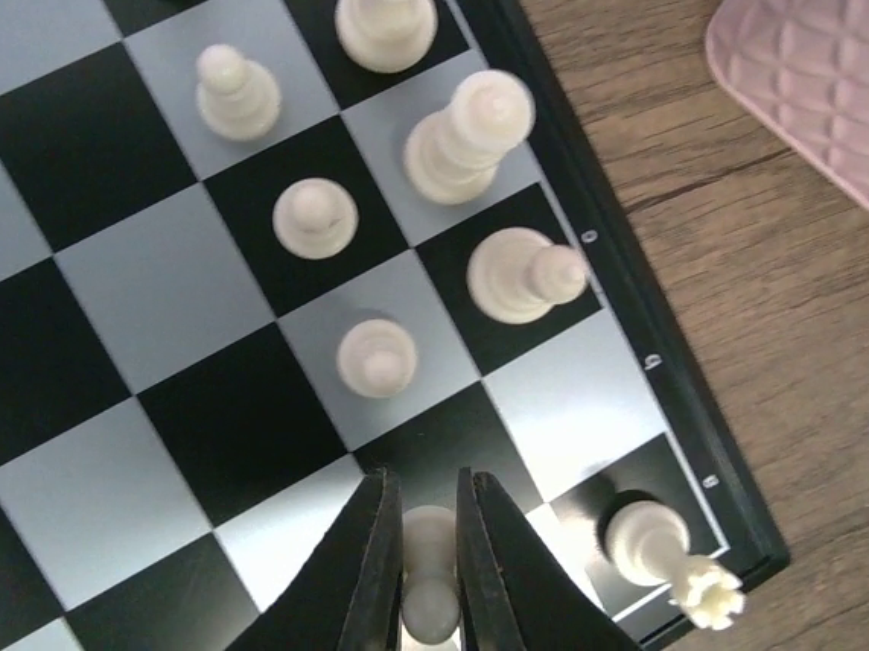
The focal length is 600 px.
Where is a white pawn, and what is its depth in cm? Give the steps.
Pixel: (239, 95)
Edge pixels: (197, 92), (279, 92)
Span in pixels = 279 − 197 = 82 px
Physical span ≈ 1.5 cm
Depth = focal length × physical span ÷ span in pixels = 600 × 1.5 ÷ 82 = 11.0 cm
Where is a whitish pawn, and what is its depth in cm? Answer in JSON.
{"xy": [314, 216], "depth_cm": 10.1}
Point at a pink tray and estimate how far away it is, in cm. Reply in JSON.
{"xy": [807, 35], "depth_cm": 12.3}
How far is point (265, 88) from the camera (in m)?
0.115
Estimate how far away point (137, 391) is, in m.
0.118
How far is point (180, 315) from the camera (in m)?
0.119
